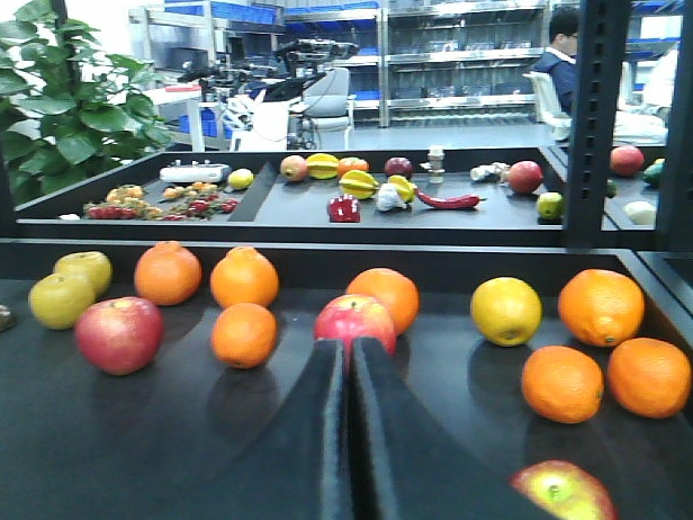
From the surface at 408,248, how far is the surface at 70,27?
2201 mm

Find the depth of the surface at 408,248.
849 mm

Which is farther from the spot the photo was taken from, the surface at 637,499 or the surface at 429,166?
The surface at 429,166

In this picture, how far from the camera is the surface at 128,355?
647 mm

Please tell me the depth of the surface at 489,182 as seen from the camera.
1468 mm

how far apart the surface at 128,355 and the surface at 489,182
1079 mm

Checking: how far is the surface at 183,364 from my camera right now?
690 mm

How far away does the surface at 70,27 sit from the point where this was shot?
2360 mm

